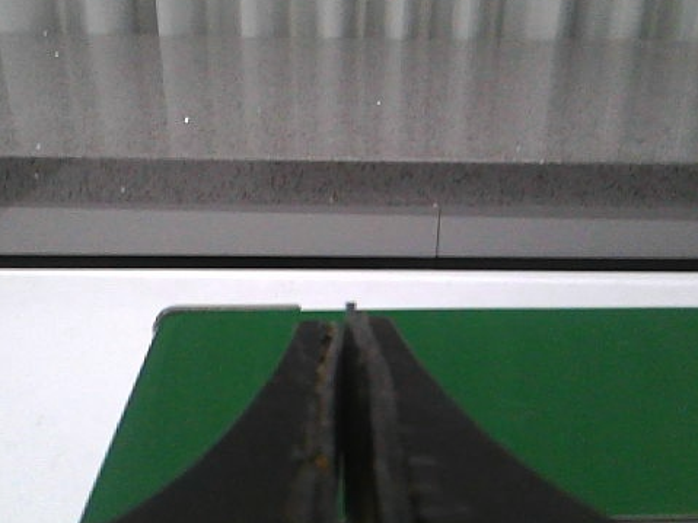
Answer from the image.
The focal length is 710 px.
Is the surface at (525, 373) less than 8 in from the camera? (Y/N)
N
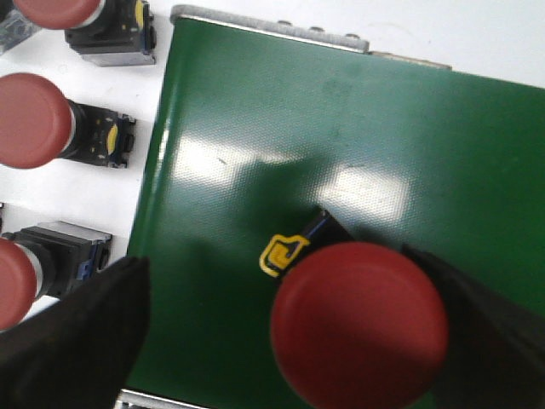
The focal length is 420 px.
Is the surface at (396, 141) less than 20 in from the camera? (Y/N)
Y
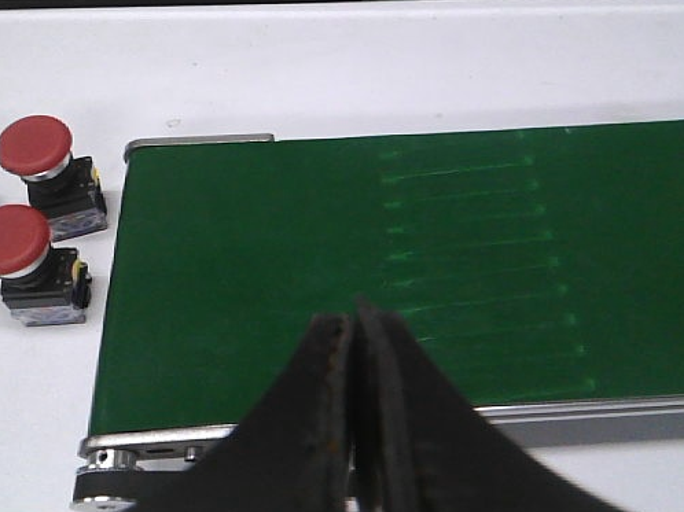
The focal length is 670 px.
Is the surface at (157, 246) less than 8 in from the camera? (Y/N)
N
